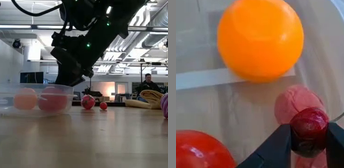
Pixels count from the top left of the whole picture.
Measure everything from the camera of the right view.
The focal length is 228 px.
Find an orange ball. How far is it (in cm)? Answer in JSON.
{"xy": [260, 36], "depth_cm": 12.5}
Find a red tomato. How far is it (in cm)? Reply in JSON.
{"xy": [176, 160], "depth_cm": 9.3}
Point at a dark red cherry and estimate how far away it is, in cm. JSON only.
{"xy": [310, 129], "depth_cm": 9.7}
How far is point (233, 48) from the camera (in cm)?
12.5
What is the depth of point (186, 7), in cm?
18.7
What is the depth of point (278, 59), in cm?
13.1
